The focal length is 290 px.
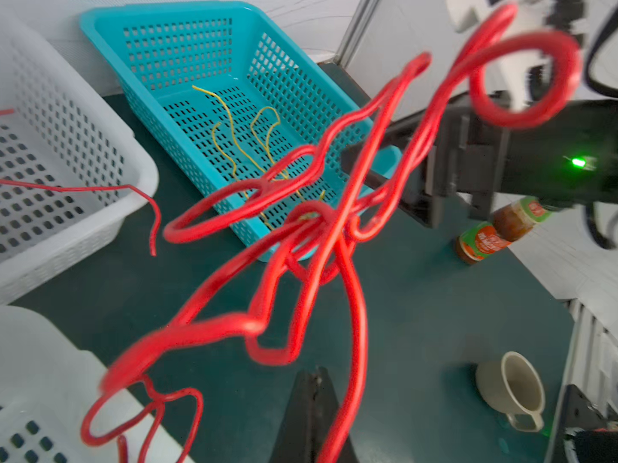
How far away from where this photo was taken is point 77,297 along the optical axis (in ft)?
0.895

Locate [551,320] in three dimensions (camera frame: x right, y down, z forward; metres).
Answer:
(0.441, 0.151, 0.530)

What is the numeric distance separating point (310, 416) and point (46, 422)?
0.871 ft

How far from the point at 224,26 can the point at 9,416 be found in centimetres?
47.9

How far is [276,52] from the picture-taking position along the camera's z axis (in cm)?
45.0

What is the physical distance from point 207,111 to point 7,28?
0.219m

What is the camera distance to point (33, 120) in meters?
0.306

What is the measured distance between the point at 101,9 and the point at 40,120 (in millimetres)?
133

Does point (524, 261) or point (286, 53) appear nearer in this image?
point (286, 53)

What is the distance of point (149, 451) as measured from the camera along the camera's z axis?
0.548 ft

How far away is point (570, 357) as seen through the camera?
1.652 feet

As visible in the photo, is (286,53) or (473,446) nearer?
(473,446)

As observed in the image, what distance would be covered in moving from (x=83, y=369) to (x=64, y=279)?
0.484 ft

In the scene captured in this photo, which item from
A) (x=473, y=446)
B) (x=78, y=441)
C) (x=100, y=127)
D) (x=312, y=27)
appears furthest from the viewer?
(x=312, y=27)

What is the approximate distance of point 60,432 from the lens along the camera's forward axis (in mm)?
223

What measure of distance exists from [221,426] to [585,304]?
2.366 feet

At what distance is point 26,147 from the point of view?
313 mm

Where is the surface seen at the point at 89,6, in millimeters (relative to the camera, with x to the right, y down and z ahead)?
(-252, -242, 324)

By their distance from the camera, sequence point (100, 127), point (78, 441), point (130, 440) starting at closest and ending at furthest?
point (130, 440)
point (78, 441)
point (100, 127)

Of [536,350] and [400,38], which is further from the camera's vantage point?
[400,38]

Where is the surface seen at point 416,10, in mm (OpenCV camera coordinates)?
(221, -422, 577)

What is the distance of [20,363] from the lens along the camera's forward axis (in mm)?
183

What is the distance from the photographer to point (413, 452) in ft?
1.078
